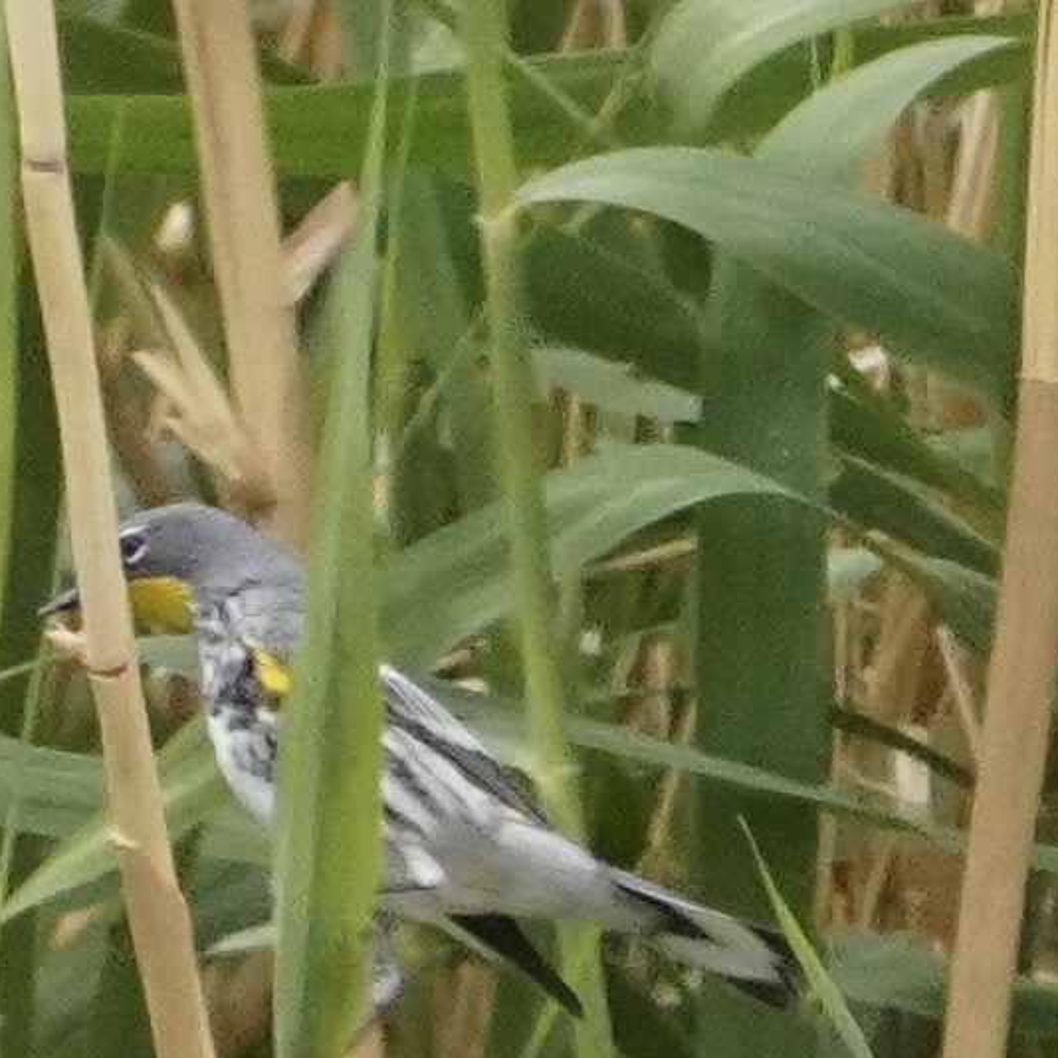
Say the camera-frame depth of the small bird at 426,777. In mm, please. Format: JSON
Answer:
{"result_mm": 829}
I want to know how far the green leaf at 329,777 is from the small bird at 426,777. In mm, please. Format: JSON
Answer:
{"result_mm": 231}
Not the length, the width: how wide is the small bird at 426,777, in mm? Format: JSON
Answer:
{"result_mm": 53}
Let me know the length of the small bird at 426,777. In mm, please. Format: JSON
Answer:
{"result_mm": 144}
